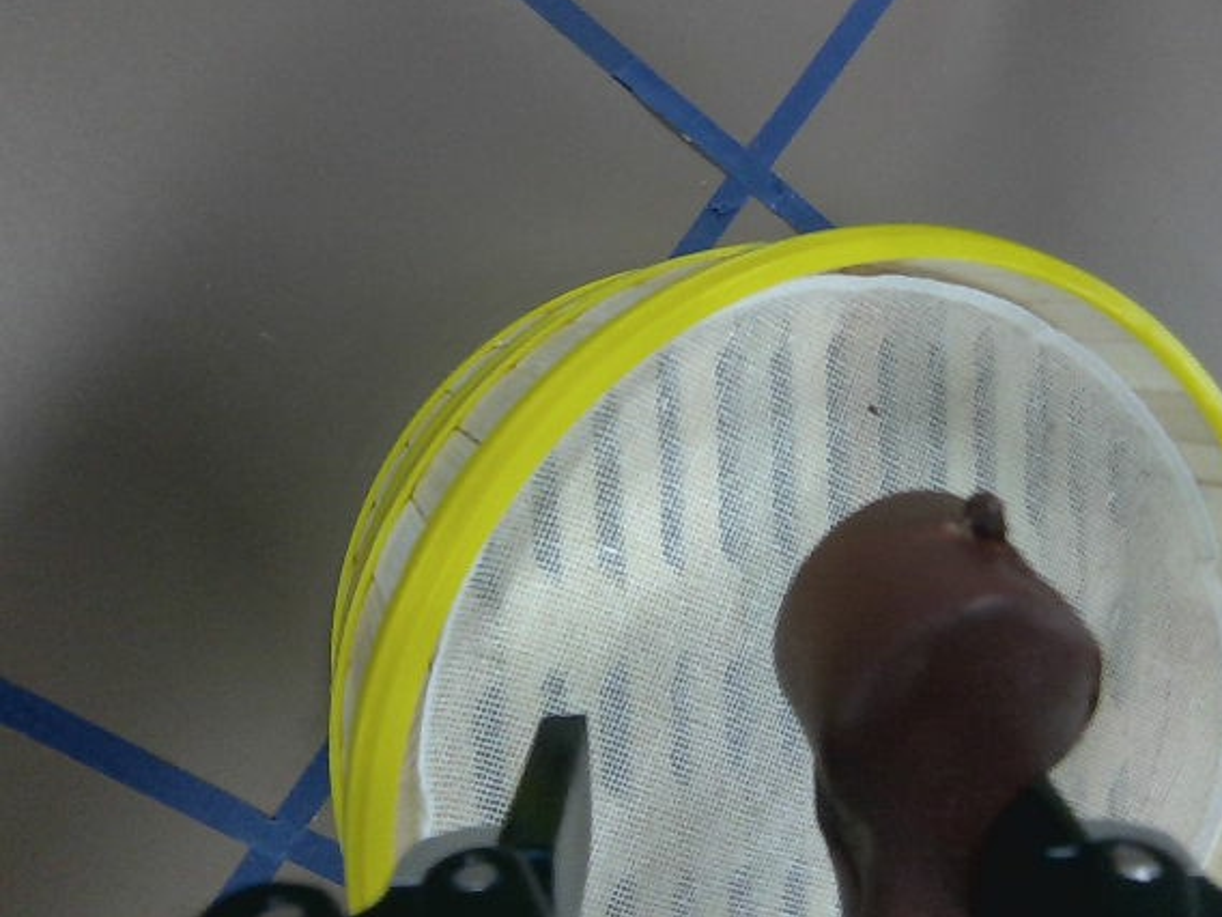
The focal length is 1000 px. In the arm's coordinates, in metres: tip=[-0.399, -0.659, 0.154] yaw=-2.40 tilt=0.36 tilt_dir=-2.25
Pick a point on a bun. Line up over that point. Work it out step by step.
Bun: at (936, 664)
Where the gripper would land: (771, 765)
Offset right in the image ≈ 0.006 m
Offset up in the image ≈ 0.027 m
Image right, in the arm's axes = (cos(yaw), sin(yaw)) = (cos(-2.40), sin(-2.40)) = (-0.737, -0.675)
Image up, in the arm's axes = (-sin(yaw), cos(yaw)) = (0.675, -0.737)
Move = offset right * image right + offset up * image up = 0.006 * (-0.737, -0.675) + 0.027 * (0.675, -0.737) = (0.014, -0.024) m
Goal = tip + move = (-0.399, -0.659) + (0.014, -0.024) = (-0.385, -0.683) m
Length of the move = sqrt(0.014^2 + (-0.024)^2) = 0.028 m
Lined up to begin with (within 0.02 m)? 0.028 >= 0.02, so no
